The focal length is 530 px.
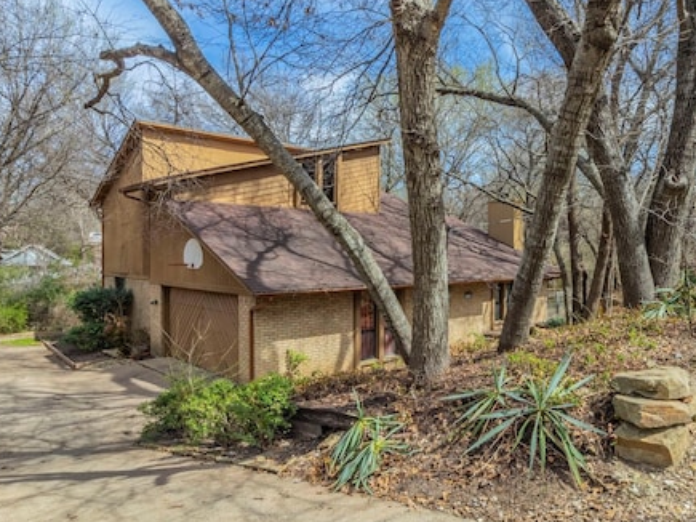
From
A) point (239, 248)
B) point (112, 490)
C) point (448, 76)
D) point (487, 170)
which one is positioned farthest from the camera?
point (487, 170)

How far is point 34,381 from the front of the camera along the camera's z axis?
45.2 ft

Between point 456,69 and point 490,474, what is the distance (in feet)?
43.3

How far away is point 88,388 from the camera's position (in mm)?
12985

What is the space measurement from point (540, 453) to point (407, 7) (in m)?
4.59

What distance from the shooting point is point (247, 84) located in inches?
259

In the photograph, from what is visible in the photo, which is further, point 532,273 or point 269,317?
point 269,317

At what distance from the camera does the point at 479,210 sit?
27.2 metres

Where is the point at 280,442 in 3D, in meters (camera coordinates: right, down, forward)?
(-0.83, 2.25, 6.64)

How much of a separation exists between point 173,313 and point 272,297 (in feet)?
16.6

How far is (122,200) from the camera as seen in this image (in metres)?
18.3

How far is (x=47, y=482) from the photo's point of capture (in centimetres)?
618

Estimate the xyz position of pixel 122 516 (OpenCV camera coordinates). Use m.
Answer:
(-2.00, 2.27, 4.79)

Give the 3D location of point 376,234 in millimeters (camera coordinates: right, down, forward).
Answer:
(851, -774, 15547)

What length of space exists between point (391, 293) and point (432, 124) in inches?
83.0

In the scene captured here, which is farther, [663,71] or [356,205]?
[356,205]

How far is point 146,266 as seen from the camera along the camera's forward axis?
54.3 ft

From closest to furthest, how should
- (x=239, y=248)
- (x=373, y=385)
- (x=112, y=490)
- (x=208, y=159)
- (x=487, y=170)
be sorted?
1. (x=112, y=490)
2. (x=373, y=385)
3. (x=239, y=248)
4. (x=208, y=159)
5. (x=487, y=170)

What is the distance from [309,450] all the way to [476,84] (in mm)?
16530

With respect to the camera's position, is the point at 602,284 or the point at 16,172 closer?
the point at 602,284

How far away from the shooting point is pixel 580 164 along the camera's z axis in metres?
8.52

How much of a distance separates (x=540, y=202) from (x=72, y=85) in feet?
40.2

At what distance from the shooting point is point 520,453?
4.26 metres
